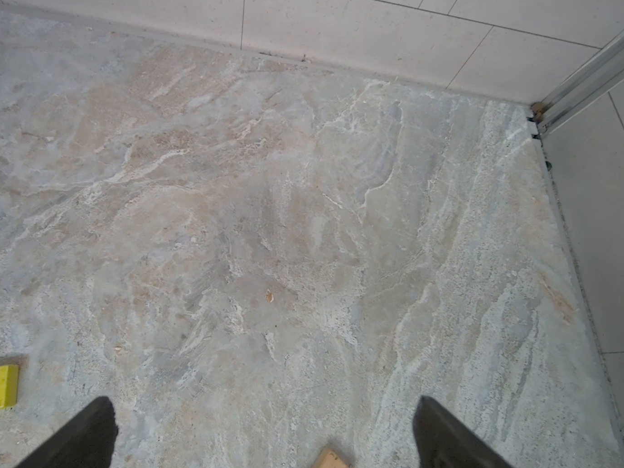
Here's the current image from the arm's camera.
Is the distance from the camera to point (33, 236) smaller than the distance from the camera to point (302, 142)?
Answer: Yes
Camera-to-point (546, 396) range in cm? Number only.
Answer: 34.0
farther from camera: point (461, 135) or point (86, 358)?
Answer: point (461, 135)
Please compare point (326, 36) and point (489, 344) and say which is nearer to the camera.
Answer: point (489, 344)
Can you measure point (86, 358) to point (326, 36) in cm? Number only.
Answer: 44.1
